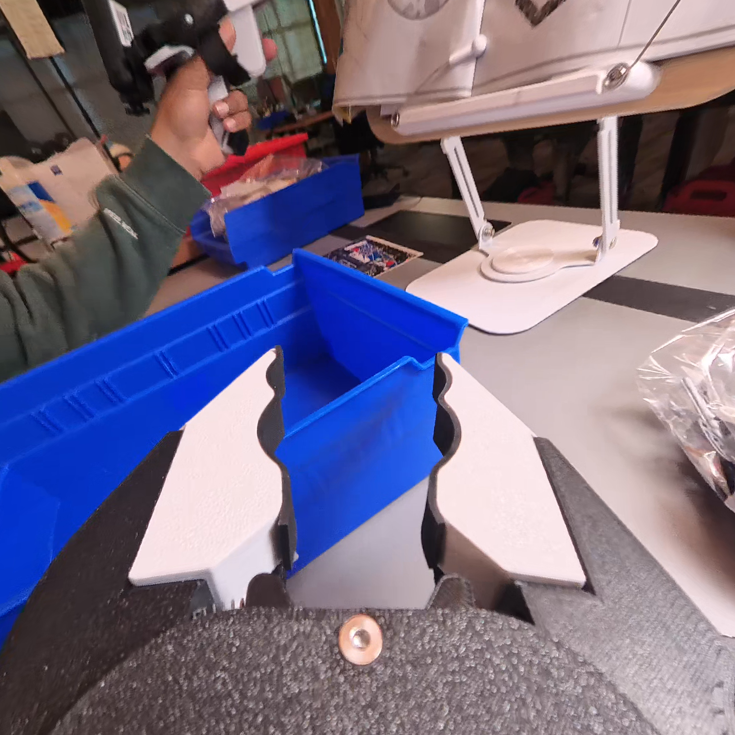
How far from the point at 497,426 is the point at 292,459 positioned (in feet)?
0.297

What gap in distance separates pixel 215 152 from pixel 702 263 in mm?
500

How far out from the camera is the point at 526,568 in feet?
0.199

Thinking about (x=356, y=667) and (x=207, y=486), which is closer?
(x=356, y=667)

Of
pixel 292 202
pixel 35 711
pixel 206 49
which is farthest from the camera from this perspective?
pixel 292 202

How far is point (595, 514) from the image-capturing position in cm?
7.0

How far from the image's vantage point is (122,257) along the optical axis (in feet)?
1.359

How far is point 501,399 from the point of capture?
0.868 ft

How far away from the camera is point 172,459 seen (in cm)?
8.2

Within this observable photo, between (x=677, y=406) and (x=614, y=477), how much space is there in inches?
1.91

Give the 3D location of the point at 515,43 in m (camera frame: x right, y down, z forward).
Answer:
(0.102, -0.222, 0.265)

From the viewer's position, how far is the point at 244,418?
95mm

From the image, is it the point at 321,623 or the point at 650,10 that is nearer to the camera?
the point at 321,623

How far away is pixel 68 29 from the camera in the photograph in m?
5.116

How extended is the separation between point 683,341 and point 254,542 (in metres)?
0.253

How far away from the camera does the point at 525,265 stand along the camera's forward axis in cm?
39.0

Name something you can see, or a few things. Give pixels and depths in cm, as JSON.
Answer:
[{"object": "blue bin", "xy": [352, 449], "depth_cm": 17.1}, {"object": "sticker sheet", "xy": [373, 253], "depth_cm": 56.2}, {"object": "white stand", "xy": [530, 276], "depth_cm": 37.6}, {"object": "table", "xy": [586, 389], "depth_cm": 25.3}]

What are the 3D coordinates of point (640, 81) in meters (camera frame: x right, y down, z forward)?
(0.156, -0.162, 0.220)
